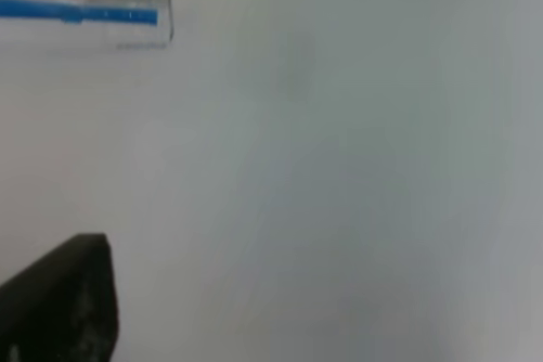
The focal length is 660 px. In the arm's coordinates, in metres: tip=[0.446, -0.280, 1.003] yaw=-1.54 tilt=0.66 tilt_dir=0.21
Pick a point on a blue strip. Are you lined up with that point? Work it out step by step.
Blue strip: at (5, 7)
Spot straight below the gripper: (393, 279)
Error right in the image ≈ -0.225 m
Error up in the image ≈ 0.158 m
Image right, in the arm's axes = (cos(yaw), sin(yaw)) = (cos(-1.54), sin(-1.54)) = (0.031, -1.000)
Image up, in the arm's axes = (-sin(yaw), cos(yaw)) = (1.000, 0.031)
Move = error right × image right + error up × image up = -0.225 × (0.031, -1.000) + 0.158 × (1.000, 0.031) = (0.151, 0.230) m
Target = tip + move = (0.446, -0.280) + (0.151, 0.230) = (0.597, -0.050) m
Length of the move = √(0.151² + 0.230²) = 0.275 m
Lined up (within 0.02 m)? 0.275 ≥ 0.02, so no
